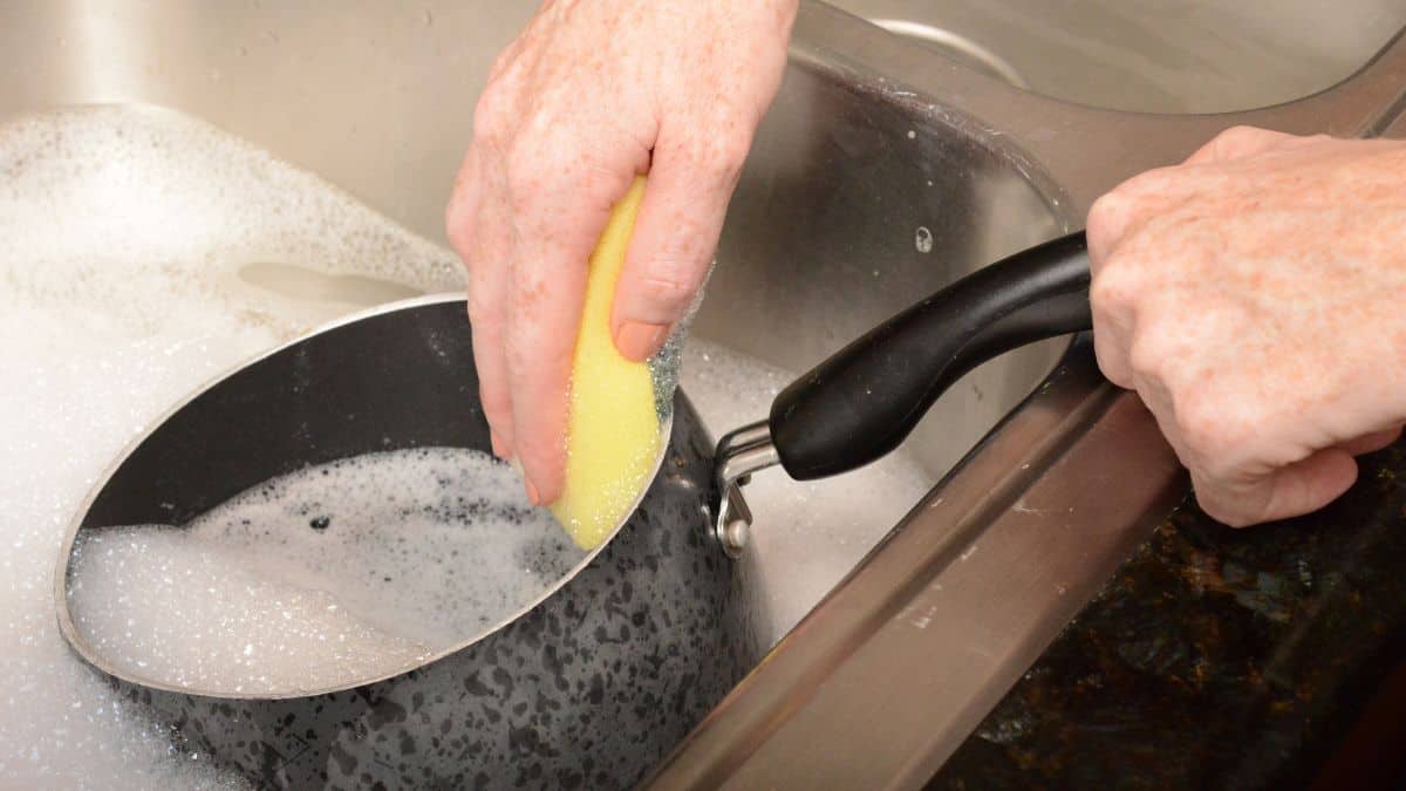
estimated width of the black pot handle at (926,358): 0.022 m
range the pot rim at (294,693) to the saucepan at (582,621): 0.072 m
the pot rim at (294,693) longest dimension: 0.158 m
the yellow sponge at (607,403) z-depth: 0.601 m
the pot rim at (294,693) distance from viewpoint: 0.516 m
